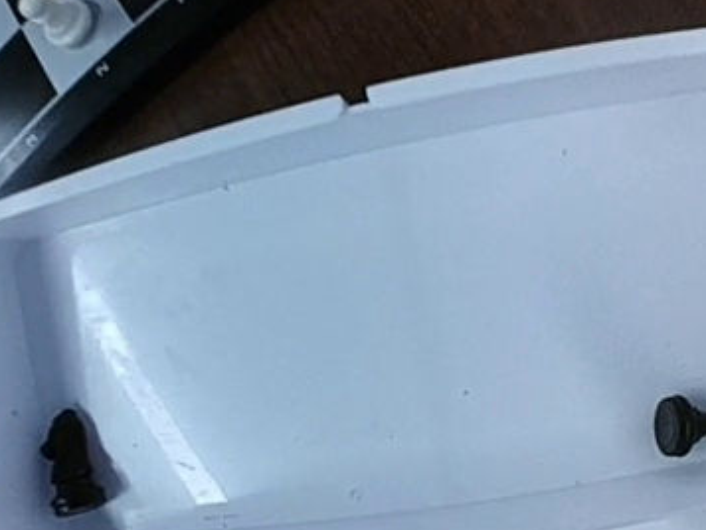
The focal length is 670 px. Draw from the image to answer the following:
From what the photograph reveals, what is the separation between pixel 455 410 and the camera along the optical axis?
0.17 m

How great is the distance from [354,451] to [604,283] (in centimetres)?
8.0

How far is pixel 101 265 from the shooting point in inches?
7.70

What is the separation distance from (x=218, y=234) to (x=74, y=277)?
5.1 centimetres

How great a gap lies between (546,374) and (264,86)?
0.11 meters

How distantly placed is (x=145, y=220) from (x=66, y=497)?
8.7 centimetres

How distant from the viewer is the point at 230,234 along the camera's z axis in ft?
0.61

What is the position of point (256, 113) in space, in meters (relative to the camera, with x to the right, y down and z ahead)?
(-0.028, -0.044, 0.190)

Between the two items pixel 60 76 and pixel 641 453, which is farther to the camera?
pixel 60 76

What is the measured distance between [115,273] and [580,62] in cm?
14.2

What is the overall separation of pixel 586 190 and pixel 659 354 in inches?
1.84

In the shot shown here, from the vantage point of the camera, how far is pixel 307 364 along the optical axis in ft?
0.59

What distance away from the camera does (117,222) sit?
7.66 inches

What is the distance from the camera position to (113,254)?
0.638 feet

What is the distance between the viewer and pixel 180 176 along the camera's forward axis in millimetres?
164

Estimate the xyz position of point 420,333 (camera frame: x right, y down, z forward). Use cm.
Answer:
(1.8, 1.8, 17.4)

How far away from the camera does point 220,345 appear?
0.611 feet

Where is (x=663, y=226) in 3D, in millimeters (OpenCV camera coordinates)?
(80, -11, 161)

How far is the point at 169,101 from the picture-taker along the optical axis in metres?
0.20

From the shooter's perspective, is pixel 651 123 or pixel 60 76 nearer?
pixel 651 123

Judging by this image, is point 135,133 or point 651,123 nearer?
point 651,123
